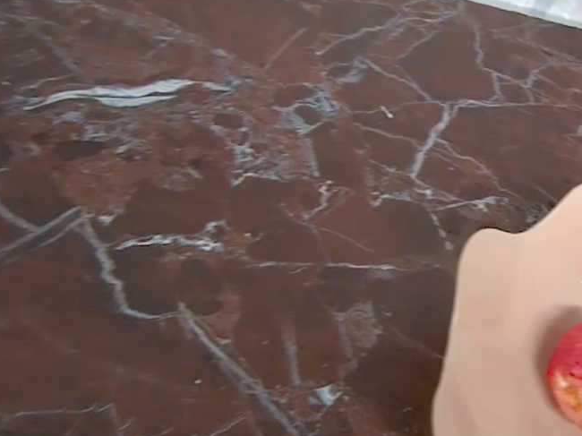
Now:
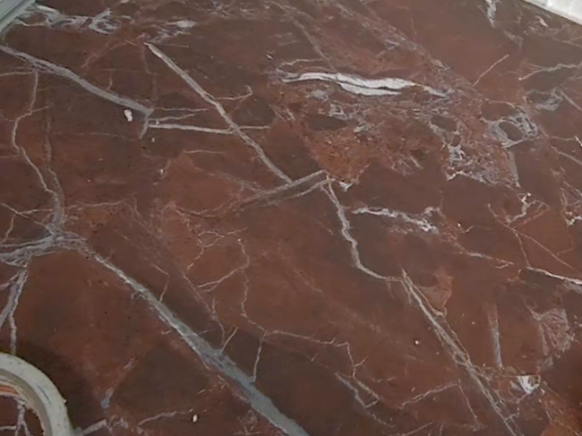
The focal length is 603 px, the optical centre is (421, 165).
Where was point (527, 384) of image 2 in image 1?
[328, 395]
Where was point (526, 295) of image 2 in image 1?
[327, 296]
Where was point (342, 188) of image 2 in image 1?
[103, 223]
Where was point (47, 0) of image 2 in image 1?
out of view
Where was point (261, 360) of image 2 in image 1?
out of view
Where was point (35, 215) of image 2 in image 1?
out of view
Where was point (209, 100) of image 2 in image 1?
out of view
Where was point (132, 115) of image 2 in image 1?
out of view
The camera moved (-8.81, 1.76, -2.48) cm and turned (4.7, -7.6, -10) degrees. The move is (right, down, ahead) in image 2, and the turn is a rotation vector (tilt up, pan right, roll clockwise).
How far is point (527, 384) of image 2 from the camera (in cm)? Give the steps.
Match in image 1: (328, 395)
Lens distortion: small, but non-square pixels can throw off triangulation
Estimated depth: about 33.8 cm
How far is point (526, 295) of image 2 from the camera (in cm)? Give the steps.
Match in image 1: (327, 296)
Lens distortion: small, but non-square pixels can throw off triangulation
Estimated depth: about 37.4 cm
